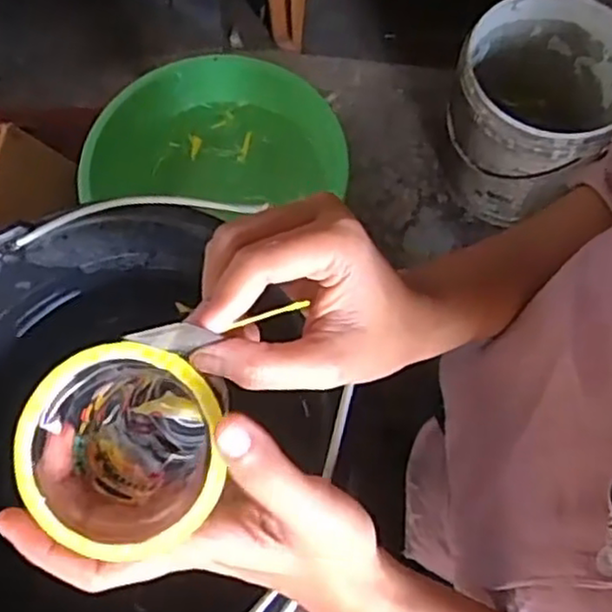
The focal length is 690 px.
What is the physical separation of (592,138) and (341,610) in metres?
0.973

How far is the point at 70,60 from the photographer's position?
5.114 ft

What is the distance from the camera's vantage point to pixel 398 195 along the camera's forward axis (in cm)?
145.1

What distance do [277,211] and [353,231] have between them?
0.030 meters

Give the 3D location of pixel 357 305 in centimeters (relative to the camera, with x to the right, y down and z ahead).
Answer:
(2.0, 0.0, 26.5)

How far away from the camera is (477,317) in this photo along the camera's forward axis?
0.312 metres

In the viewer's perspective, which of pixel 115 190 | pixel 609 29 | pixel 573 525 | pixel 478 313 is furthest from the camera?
pixel 609 29

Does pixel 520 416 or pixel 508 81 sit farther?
pixel 508 81

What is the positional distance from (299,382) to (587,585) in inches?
5.16

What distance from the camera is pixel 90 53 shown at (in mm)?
1562

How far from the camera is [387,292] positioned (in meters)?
0.271

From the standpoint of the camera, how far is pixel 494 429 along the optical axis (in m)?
0.345

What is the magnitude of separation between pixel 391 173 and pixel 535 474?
1205 mm

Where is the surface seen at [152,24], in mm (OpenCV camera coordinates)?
(-345, -633, 1533)

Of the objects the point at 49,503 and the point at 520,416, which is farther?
the point at 520,416

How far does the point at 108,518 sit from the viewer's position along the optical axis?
0.854 feet

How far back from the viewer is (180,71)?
25.27 inches

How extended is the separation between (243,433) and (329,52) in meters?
1.487

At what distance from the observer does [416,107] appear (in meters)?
1.492

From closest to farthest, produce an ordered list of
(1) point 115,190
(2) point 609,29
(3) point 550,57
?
(1) point 115,190
(2) point 609,29
(3) point 550,57

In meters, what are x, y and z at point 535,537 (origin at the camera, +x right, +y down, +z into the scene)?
(0.098, 0.098, 0.295)

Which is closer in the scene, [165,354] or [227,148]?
[165,354]

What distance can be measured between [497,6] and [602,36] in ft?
0.700
